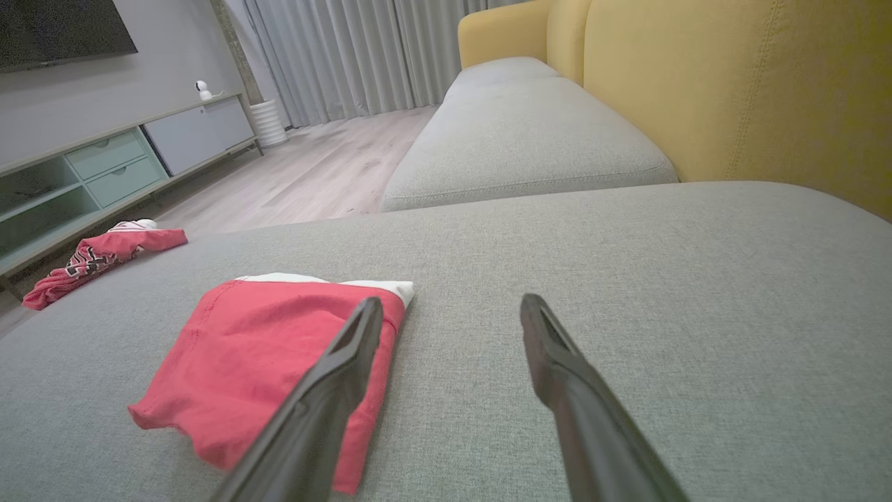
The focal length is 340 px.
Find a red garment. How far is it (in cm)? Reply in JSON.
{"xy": [113, 248], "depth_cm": 50.7}
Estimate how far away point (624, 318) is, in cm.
24.6
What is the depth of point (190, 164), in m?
2.190
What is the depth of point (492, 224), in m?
0.392
